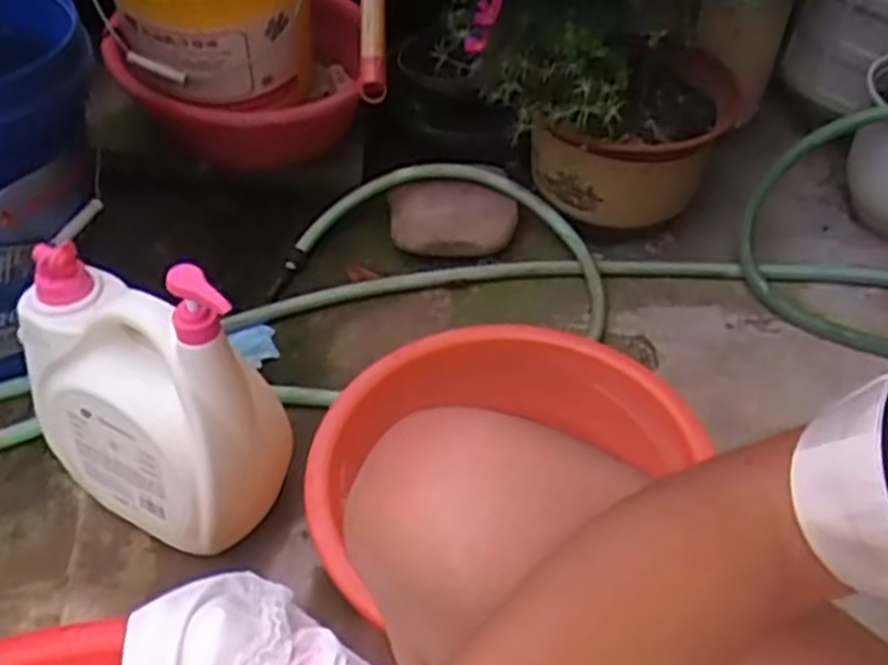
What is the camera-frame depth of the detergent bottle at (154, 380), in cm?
78.3
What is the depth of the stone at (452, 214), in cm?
115.6
